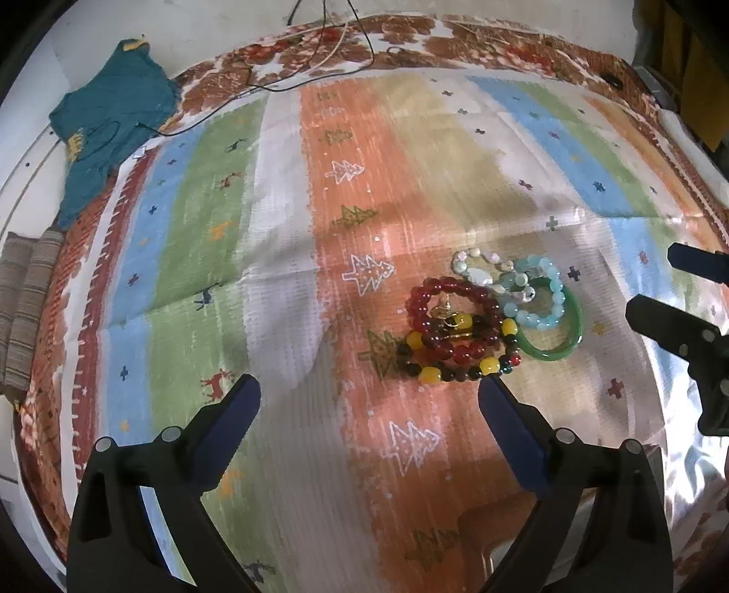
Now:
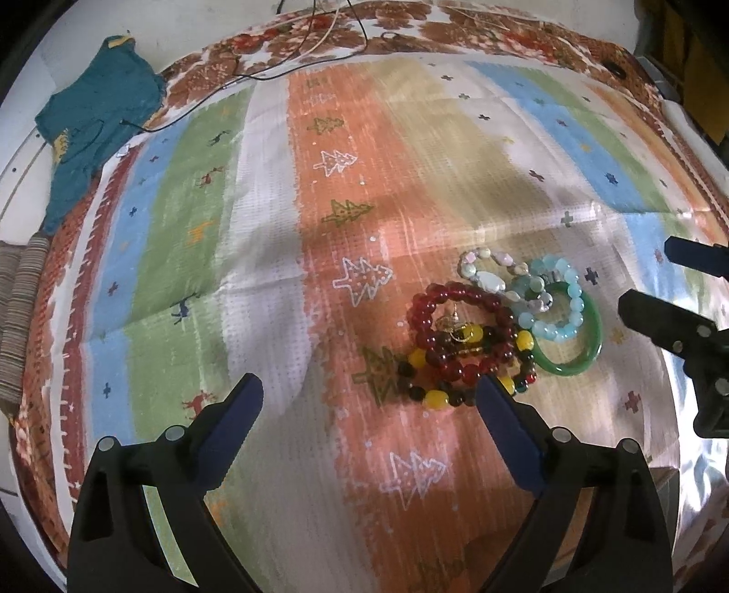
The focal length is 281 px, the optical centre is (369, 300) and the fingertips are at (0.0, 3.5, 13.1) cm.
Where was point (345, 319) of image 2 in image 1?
[352, 306]
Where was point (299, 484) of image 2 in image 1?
[307, 450]
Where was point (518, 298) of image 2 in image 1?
[504, 290]
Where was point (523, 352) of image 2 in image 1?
[507, 337]
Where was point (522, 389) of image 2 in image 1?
[507, 370]
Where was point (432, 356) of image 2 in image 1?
[427, 337]
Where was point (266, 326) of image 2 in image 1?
[283, 311]
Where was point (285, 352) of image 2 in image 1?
[300, 334]
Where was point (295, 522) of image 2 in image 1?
[302, 487]
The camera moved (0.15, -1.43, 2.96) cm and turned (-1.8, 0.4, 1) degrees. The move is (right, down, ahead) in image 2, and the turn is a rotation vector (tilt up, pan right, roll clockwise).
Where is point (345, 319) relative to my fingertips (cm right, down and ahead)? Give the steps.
Same point in image 1: (352, 306)
Lens distortion: small
With the camera's turn undone = (352, 306) rotated by (1.8, -0.4, -1) degrees = (350, 297)
Disparity in y = 297 − 319 = -22 px
Pixels from centre = 297 − 300 = -3 px
Depth = (focal length × move down − pixels from centre × move ahead) ÷ disparity = (281 × (-1.43) − (-3) × 2.96) ÷ (-22) = (-401.83 − (-8.88)) ÷ (-22) = -392.95 ÷ (-22) = 17.9 cm
Right of the camera = (x − centre x) × depth ÷ focal length = (345 − 369) × 17.9 ÷ 281 = -1.5 cm
Down from the camera = (y − centre y) × depth ÷ focal length = (319 − 300) × 17.9 ÷ 281 = 1.2 cm
From the fingertips = (right, down, depth) − fingertips = (-1.5, 1.2, 17.9) − (0.0, 3.5, 13.1) = (-1.5, -2.3, 4.8) cm
Between the fingers? no
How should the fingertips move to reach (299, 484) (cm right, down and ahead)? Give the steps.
Same point in image 1: (307, 450)
Lens distortion: too large to triangulate
Depth by eye ≈ 14.0 cm
Right of the camera ≈ -4.3 cm
Down from the camera ≈ 11.2 cm
From the fingertips = (right, down, depth) − fingertips = (-4.3, 11.2, 14.0) − (0.0, 3.5, 13.1) = (-4.3, 7.7, 0.9) cm
Between the fingers? no
